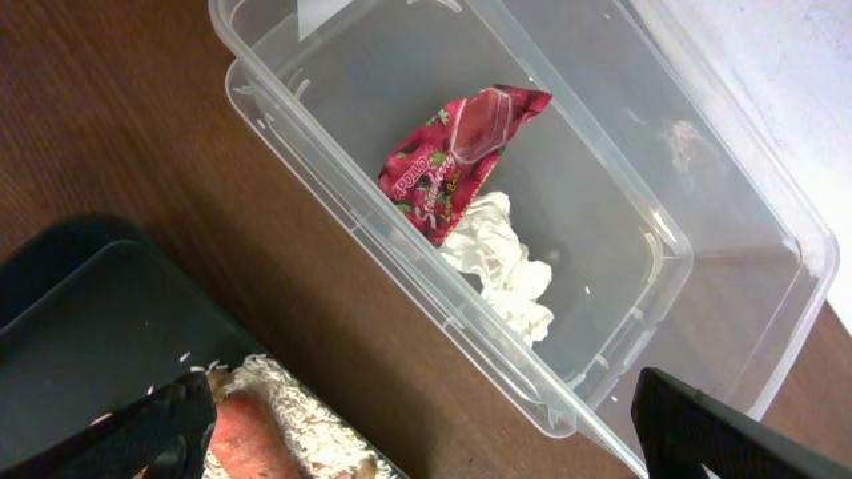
Q: In gripper-forward terms, how far away is the red wrapper from the tips?
A: 194 mm
Q: How much do the fingers need to go left or right to get in line with the red wrapper?
A: 8 mm right
